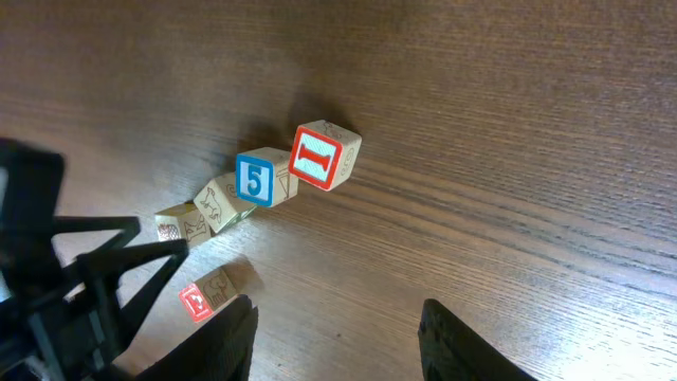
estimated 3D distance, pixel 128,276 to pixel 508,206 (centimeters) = 38
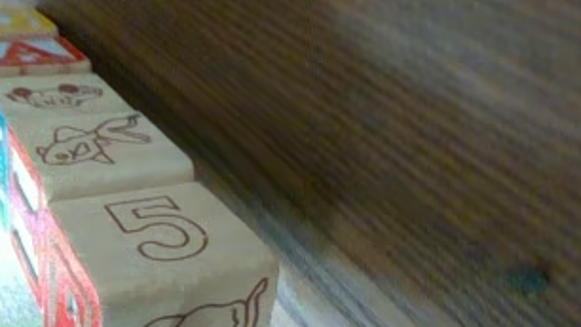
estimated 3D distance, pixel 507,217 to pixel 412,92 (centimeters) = 2
